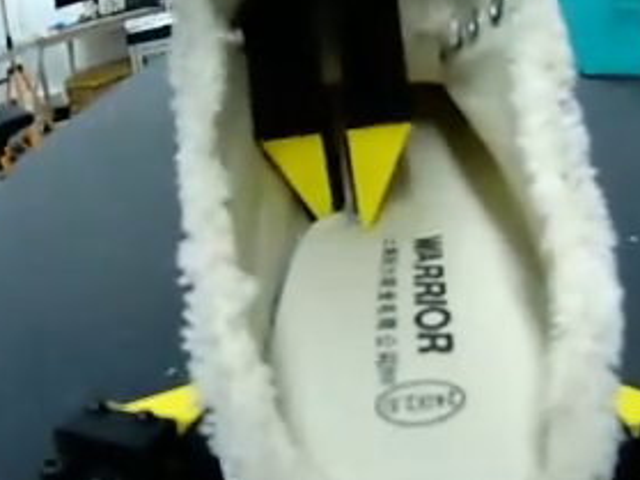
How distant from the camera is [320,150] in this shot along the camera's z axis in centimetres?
14.5

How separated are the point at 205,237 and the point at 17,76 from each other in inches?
124.48

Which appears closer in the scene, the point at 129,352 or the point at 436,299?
the point at 436,299

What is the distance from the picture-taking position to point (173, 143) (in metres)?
0.299

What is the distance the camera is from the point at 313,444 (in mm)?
83

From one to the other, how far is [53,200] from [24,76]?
2.964m

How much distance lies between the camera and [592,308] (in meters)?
0.070

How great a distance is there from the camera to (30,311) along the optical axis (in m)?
0.165

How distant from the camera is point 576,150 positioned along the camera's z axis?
0.088 meters

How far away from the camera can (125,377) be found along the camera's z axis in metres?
0.134

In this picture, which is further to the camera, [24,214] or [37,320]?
[24,214]

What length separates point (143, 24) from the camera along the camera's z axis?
4.362ft

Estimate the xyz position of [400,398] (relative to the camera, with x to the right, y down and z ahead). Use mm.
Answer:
(15, 31, 90)

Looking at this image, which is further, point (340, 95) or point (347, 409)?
point (340, 95)

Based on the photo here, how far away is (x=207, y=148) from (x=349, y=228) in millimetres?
57

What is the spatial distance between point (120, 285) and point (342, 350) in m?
0.109

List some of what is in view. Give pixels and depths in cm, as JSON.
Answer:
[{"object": "insole", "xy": [409, 327], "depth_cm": 10.6}]

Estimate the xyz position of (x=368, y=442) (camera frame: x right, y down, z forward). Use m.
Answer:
(0.008, 0.037, 0.083)
